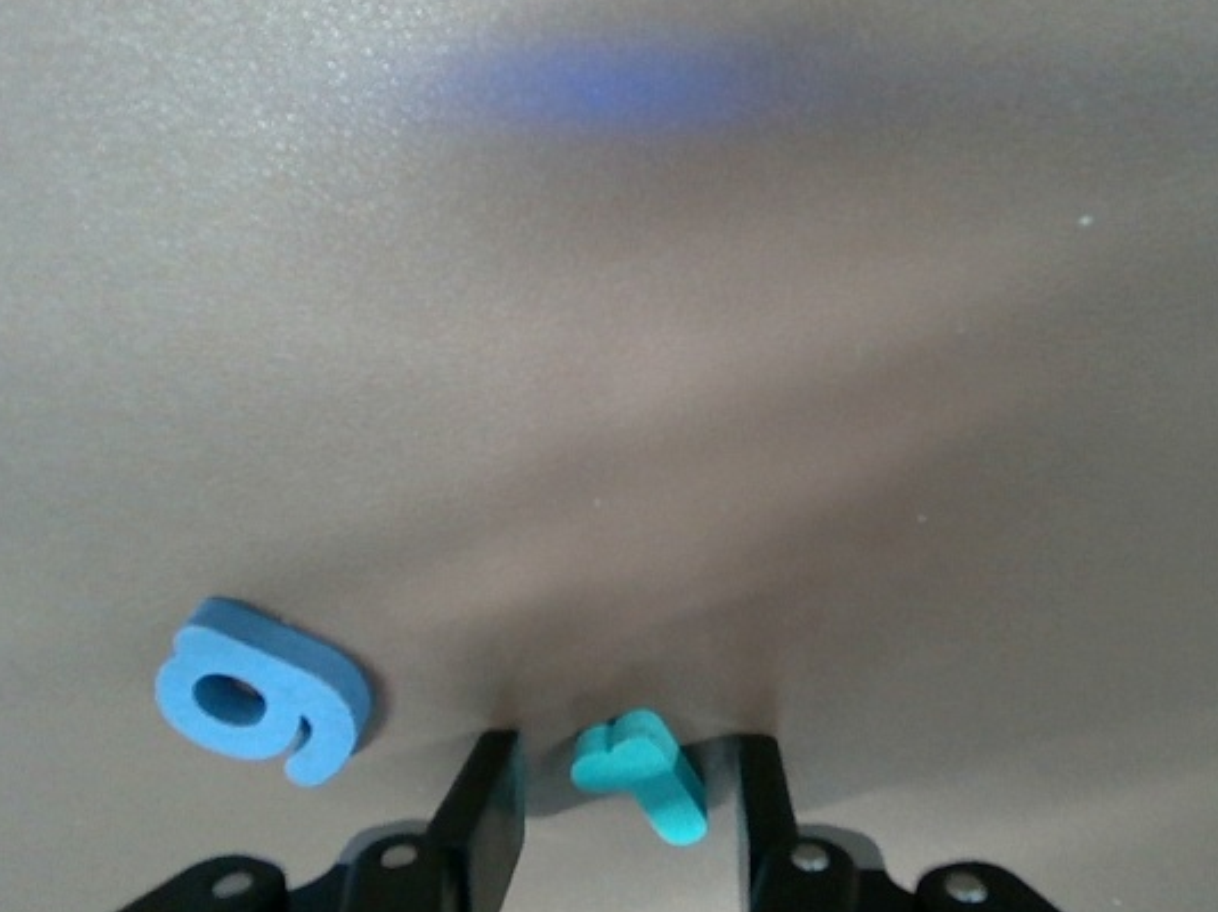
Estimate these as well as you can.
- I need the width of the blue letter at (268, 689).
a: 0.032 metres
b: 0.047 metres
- a
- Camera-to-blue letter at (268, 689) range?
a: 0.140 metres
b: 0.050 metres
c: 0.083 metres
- a
